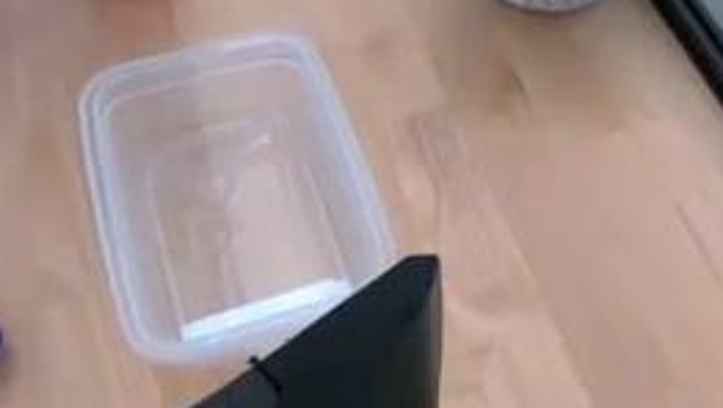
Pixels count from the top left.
Operator: Is it the case that the surface at x=390, y=221 lies farther from the camera than the surface at x=166, y=4? (Y/N)
Robot: N.
Operator: Which lies at the greater depth: the surface at x=291, y=362 or the surface at x=652, y=359?
Robot: surface at x=652, y=359
Operator: Depth reading at the surface at x=103, y=153, in cm?
Robot: 46.7
Operator: How much distance separates the camera from the surface at x=224, y=191, in cm?
Robot: 49.8
